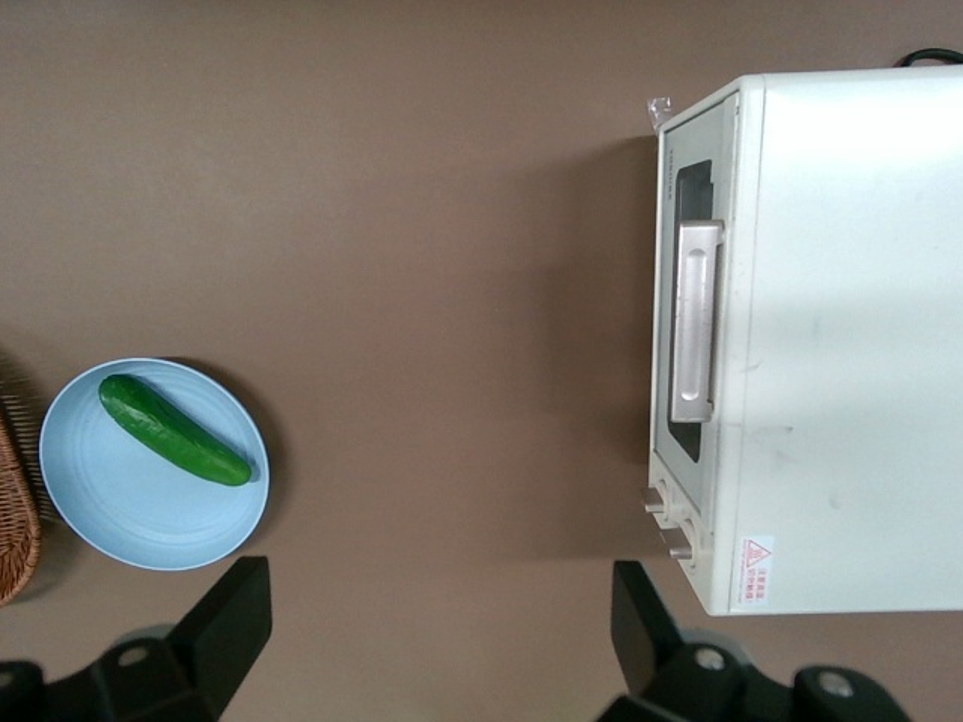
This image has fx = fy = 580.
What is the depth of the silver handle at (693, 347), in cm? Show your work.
Physical size ≈ 13.3 cm
Edges: (689, 422), (701, 221)
Apparent size = √((701 - 689)² + (422 - 221)²) = 201 px
Distance = focal length · physical size / apparent size = 580 · 13.3 / 201 = 38.4 cm
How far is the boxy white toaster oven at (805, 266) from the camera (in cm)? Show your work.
Physical size ≈ 35.3 cm
Edges: (805, 74), (805, 611)
Apparent size = 611 - 74 = 537 px
Distance = focal length · physical size / apparent size = 580 · 35.3 / 537 = 38.1 cm
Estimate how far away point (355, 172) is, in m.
0.536
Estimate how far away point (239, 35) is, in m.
0.510
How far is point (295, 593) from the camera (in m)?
0.635
